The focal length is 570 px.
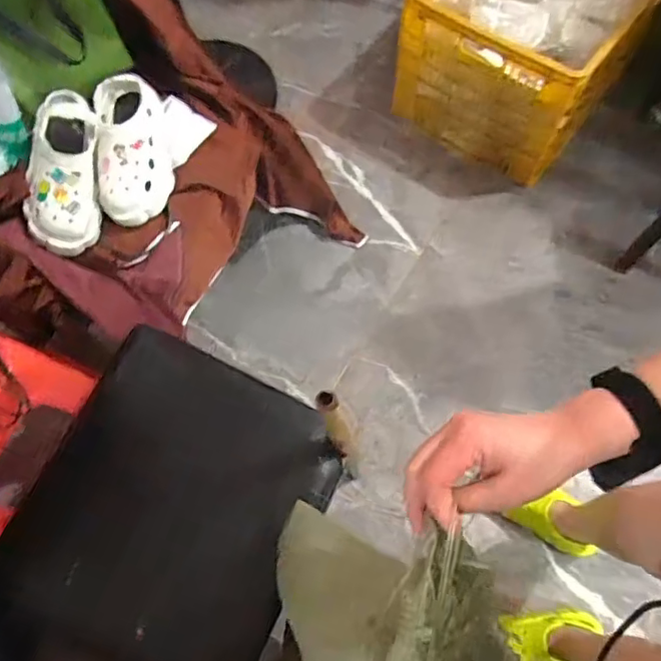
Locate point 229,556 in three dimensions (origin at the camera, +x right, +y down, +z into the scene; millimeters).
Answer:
(-178, 400, 1011)

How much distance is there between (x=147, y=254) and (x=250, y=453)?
1.366 feet

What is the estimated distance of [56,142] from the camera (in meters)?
1.000

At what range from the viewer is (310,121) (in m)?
1.812

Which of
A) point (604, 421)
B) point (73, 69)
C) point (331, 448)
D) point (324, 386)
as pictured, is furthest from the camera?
point (324, 386)

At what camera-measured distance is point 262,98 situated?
7.380 feet

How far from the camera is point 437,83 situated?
162.3 centimetres

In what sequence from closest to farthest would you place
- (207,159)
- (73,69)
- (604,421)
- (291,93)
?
(604,421), (73,69), (207,159), (291,93)

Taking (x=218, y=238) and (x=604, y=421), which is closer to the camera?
(x=604, y=421)

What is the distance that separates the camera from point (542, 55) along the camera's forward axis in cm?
135.3

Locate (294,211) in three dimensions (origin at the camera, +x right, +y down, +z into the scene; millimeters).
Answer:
(-99, -329, 1580)

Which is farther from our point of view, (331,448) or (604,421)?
(331,448)

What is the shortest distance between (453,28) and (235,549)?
1334 millimetres

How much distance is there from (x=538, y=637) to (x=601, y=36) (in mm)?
1487

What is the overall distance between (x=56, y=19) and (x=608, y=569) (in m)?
1.540

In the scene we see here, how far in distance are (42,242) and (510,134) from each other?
1.308m

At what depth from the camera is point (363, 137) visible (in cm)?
184.1

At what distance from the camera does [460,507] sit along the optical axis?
1.320 ft

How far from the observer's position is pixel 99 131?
102.0 centimetres

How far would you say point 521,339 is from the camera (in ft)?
5.028

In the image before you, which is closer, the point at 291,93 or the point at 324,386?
the point at 324,386

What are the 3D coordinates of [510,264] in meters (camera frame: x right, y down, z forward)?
(0.501, -0.183, 1.589)

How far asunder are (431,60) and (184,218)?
0.894m
